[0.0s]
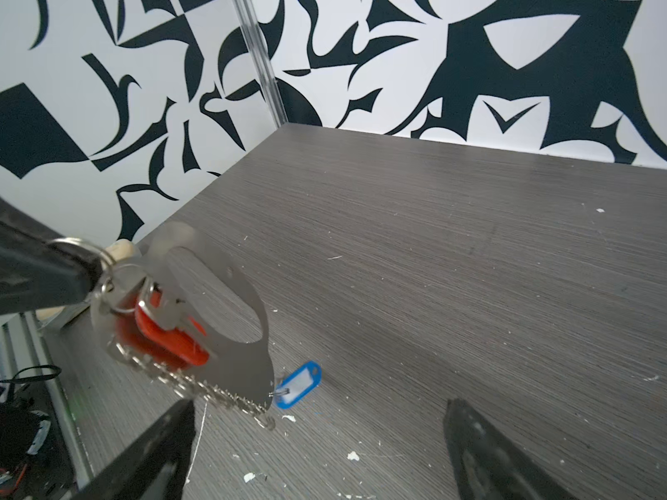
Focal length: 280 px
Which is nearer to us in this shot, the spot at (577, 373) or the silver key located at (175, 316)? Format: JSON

{"value": "silver key located at (175, 316)"}

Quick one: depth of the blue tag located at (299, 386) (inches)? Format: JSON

{"value_in": 11.9}

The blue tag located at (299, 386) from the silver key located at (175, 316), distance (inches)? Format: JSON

{"value_in": 8.5}

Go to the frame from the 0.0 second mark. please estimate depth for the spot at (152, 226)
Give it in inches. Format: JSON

{"value_in": 26.6}

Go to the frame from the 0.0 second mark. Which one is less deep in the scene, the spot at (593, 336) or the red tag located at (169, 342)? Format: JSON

{"value": "red tag located at (169, 342)"}

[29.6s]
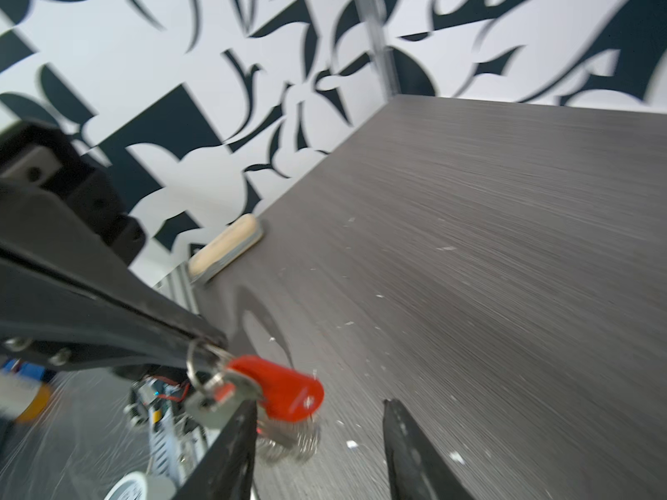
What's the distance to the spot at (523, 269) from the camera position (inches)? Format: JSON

{"value_in": 13.9}

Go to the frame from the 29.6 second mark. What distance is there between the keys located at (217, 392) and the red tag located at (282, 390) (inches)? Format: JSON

{"value_in": 1.0}

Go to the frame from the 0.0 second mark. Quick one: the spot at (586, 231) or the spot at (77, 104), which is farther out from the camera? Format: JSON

{"value": "spot at (77, 104)"}

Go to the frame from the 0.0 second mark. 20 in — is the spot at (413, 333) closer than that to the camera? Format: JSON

{"value": true}

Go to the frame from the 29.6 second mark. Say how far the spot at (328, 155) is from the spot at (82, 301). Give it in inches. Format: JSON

{"value_in": 27.9}

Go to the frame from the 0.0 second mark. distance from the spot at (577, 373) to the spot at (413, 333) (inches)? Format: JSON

{"value_in": 5.9}

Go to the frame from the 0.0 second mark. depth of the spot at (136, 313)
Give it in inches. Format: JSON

{"value_in": 4.3}

